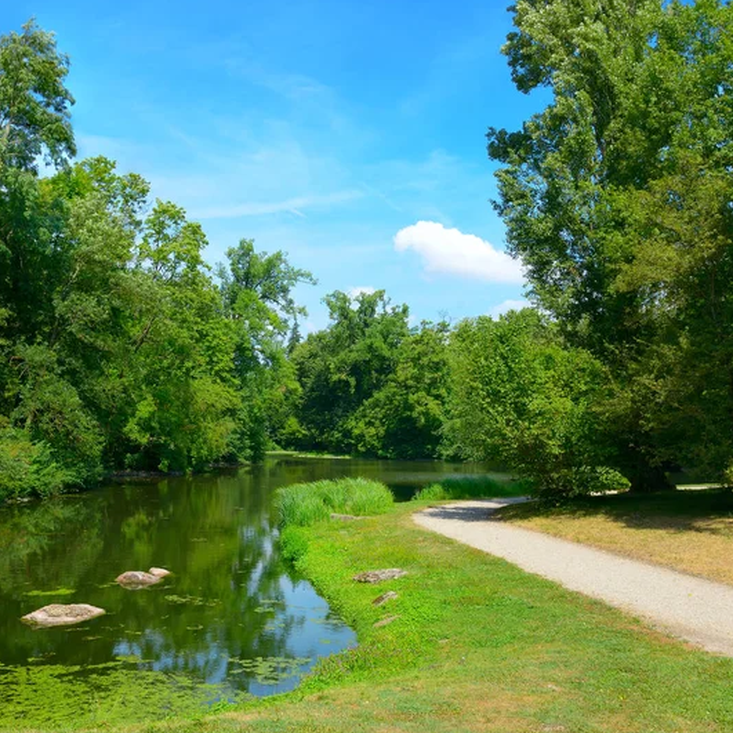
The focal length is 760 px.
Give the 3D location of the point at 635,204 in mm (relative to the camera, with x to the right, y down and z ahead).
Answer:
(8410, -5043, 23603)

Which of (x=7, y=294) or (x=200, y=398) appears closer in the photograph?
(x=7, y=294)

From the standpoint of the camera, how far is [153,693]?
10797 mm

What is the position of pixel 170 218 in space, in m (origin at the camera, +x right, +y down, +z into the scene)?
(-12.77, -9.62, 49.78)

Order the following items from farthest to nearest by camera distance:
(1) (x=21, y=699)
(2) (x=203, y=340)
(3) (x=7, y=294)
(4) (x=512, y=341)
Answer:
(2) (x=203, y=340) > (3) (x=7, y=294) > (4) (x=512, y=341) > (1) (x=21, y=699)

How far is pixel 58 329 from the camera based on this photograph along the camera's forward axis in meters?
37.7

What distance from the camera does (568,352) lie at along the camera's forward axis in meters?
26.6

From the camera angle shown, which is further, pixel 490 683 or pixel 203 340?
pixel 203 340

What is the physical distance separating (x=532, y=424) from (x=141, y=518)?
1599 centimetres

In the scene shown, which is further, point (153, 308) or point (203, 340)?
point (203, 340)

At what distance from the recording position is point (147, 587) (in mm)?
17627

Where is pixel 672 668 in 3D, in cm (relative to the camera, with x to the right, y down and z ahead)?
(356, 351, 872)

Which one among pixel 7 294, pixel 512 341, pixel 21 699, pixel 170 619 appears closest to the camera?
pixel 21 699

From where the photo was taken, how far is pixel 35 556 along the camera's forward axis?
841 inches

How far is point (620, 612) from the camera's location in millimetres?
11691

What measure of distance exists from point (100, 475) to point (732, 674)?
123 ft

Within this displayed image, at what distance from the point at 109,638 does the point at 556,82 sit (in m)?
23.6

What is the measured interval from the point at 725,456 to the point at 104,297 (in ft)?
99.2

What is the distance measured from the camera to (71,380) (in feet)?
125

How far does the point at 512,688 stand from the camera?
834cm

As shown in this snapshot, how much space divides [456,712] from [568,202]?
22.0 metres

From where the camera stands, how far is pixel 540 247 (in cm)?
2784

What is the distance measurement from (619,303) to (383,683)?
19.8 metres
